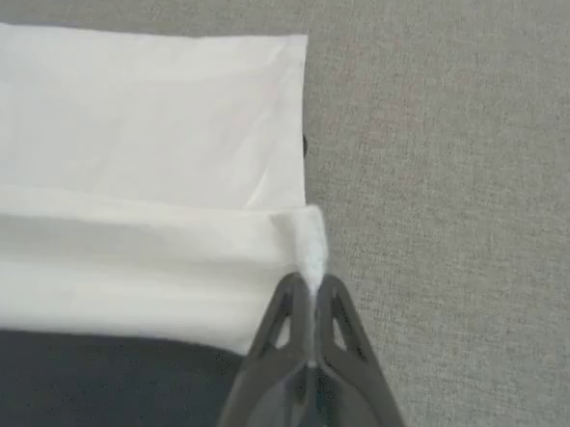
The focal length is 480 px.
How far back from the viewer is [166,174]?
182 mm

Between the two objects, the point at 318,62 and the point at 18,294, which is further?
the point at 318,62

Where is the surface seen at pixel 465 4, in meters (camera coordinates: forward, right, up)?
(0.273, 0.102, 0.118)

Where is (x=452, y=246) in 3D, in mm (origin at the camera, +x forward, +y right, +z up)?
(193, 68, -14)

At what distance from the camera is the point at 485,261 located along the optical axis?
18.9 centimetres

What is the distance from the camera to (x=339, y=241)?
194mm

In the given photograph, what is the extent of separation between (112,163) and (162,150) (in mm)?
20

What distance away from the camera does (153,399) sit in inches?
5.99

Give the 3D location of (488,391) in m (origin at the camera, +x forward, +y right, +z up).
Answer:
(0.166, 0.073, -0.065)

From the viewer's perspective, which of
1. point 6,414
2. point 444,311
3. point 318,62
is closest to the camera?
point 6,414

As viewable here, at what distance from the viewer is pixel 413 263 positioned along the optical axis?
0.621 feet

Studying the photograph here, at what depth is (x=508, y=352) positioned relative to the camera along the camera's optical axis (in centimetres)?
17.2

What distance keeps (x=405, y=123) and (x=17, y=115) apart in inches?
6.76

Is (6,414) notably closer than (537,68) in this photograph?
Yes

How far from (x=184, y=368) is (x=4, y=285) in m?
0.07

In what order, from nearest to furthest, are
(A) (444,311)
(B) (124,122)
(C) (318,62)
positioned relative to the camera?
1. (A) (444,311)
2. (B) (124,122)
3. (C) (318,62)

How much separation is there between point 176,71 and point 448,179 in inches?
5.14

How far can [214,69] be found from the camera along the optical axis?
0.716 feet

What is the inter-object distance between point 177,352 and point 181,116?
98 millimetres

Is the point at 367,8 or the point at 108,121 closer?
the point at 108,121

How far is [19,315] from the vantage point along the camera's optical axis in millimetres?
156

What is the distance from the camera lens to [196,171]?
0.18 meters

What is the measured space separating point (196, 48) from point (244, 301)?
0.13 metres
